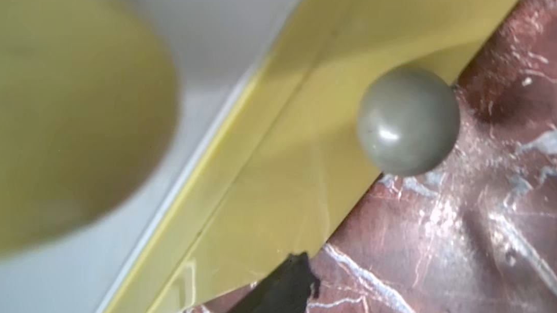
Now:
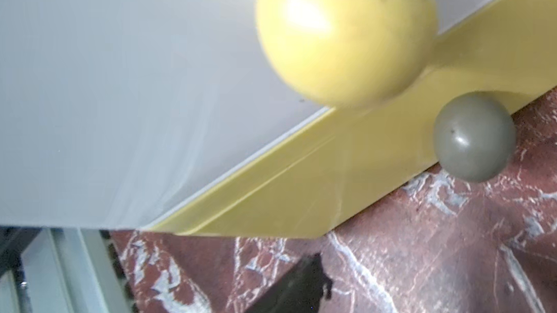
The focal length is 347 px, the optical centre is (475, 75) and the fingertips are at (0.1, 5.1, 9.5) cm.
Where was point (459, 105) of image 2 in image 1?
[375, 94]
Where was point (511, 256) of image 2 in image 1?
[505, 223]
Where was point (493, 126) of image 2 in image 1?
[422, 103]
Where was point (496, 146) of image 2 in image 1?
[433, 125]
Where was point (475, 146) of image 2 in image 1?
[407, 134]
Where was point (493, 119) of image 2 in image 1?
[421, 95]
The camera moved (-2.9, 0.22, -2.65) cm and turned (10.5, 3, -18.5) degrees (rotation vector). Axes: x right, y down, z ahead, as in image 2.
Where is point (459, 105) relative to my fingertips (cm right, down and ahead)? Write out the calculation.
Match in image 1: (375, 94)
Lens distortion: small
Corrected for the turn = (375, 94) rotated by (-10.5, -3, 18.5) degrees = (342, 122)
Shift in x = 342 - 459 = -117 px
Pixels from centre = 342 - 475 = -133 px
Depth = (focal length * move right - pixels from centre * move ahead) / shift = (347 * (-2.9) - (-133) * (-2.65)) / (-117) = (-1006.3 - 352.45) / (-117) = -1358.75 / (-117) = 11.6 cm
Right of the camera = (x - centre x) * depth / focal length = (459 - 475) * 11.6 / 347 = -0.5 cm
Down from the camera = (y - centre y) * depth / focal length = (105 - 75) * 11.6 / 347 = 1.0 cm
From the fingertips = (right, down, depth) - fingertips = (-0.5, 1.0, 11.6) - (0.1, 5.1, 9.5) = (-0.6, -4.1, 2.1) cm
Between the fingers? no
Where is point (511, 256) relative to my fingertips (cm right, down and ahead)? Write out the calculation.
Match in image 1: (505, 223)
Lens distortion: small
Corrected for the turn = (505, 223) rotated by (-10.5, -3, 18.5) degrees = (425, 304)
Shift in x = 425 - 511 = -86 px
Pixels from centre = 425 - 475 = -50 px
Depth = (focal length * move right - pixels from centre * move ahead) / shift = (347 * (-2.9) - (-50) * (-2.65)) / (-86) = (-1006.3 - 132.5) / (-86) = -1138.8 / (-86) = 13.2 cm
Right of the camera: about 1.4 cm
Down from the camera: about 6.5 cm
From the fingertips = (right, down, depth) - fingertips = (1.4, 6.5, 13.2) - (0.1, 5.1, 9.5) = (1.3, 1.4, 3.7) cm
Between the fingers? no
